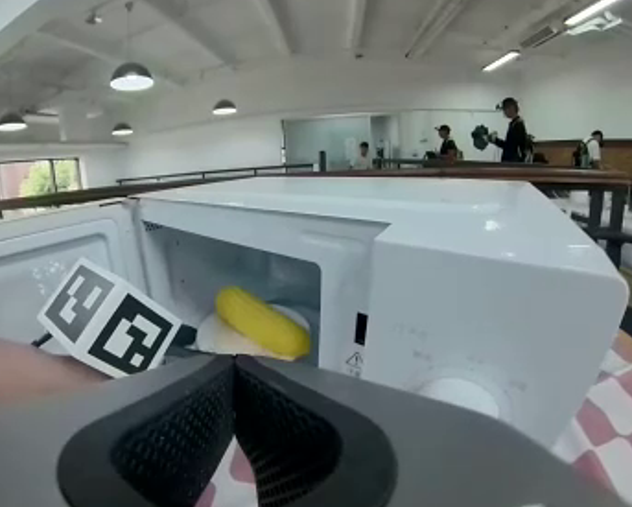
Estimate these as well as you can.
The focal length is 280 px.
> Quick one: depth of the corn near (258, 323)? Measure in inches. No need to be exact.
13 inches
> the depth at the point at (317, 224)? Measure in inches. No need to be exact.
7 inches
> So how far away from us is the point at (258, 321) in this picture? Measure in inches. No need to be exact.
14 inches
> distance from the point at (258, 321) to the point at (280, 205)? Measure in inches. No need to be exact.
8 inches
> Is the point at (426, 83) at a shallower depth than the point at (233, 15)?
No
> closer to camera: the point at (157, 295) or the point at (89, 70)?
The point at (157, 295)
